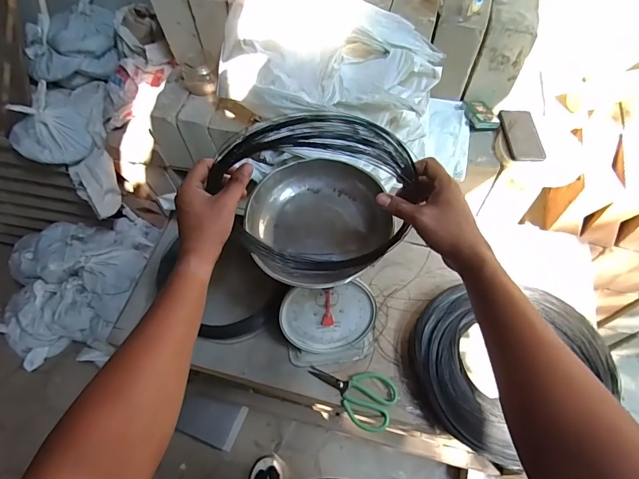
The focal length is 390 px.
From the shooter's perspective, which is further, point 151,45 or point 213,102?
point 151,45

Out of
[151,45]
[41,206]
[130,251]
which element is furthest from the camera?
[41,206]

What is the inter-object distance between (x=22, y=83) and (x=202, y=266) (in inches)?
49.59

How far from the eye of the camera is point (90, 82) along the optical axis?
1276mm

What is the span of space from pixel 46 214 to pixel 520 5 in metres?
1.697

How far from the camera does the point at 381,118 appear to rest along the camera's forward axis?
836mm

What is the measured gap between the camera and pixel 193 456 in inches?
51.46

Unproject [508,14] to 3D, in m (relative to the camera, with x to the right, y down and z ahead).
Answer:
(0.422, -0.503, 0.873)

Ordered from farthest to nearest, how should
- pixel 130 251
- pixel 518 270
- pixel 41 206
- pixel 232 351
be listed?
pixel 41 206
pixel 130 251
pixel 518 270
pixel 232 351

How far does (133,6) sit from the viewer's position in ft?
3.873

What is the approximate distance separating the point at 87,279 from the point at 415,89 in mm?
1138

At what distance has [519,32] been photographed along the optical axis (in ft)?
2.757

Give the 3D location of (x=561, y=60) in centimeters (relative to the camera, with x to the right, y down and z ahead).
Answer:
(65.4, -48.5, 105.3)

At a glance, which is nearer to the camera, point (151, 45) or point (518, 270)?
point (518, 270)

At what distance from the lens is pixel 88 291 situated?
1279 millimetres

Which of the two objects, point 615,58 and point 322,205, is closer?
point 322,205

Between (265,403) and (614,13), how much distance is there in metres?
1.517

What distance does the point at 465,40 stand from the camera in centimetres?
87.9

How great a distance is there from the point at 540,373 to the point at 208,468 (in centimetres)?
130.4

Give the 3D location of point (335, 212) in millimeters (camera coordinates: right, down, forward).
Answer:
(30, -51, 720)

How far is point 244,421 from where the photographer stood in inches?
53.16

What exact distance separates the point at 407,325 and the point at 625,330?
951mm

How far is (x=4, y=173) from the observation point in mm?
1332
